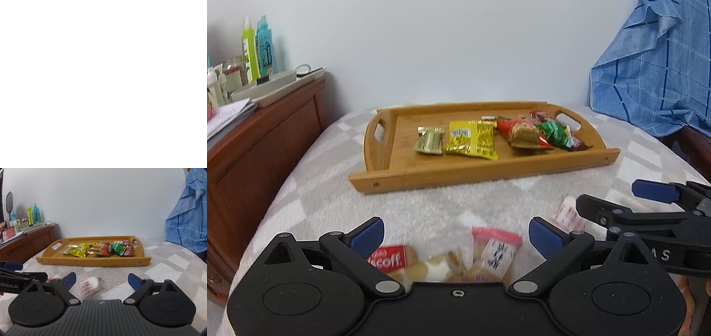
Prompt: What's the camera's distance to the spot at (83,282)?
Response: It's roughly 18.8 centimeters from the lens.

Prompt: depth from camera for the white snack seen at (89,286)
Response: About 18.1 centimeters.

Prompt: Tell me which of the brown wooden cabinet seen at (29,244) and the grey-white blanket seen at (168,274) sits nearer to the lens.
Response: Going with the grey-white blanket.

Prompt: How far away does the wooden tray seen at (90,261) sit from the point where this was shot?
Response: I'd estimate 26.5 centimeters.

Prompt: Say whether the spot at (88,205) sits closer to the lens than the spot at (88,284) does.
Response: no

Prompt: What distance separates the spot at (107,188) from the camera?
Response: I'd estimate 53.3 centimeters.

